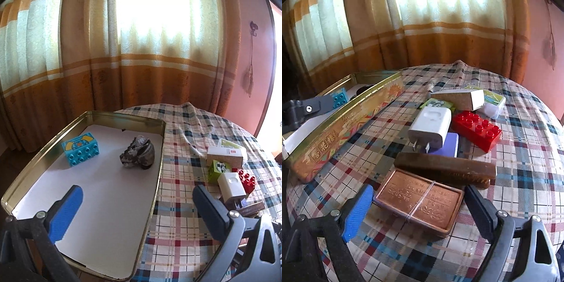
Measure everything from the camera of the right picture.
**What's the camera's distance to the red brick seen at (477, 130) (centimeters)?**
14.9 cm

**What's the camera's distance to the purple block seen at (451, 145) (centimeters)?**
13.7 cm

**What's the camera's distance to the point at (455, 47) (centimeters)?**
52.9 cm

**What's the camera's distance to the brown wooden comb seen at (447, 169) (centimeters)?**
11.4 cm

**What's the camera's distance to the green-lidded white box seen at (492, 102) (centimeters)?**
18.4 cm

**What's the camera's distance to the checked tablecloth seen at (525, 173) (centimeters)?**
11.5 cm

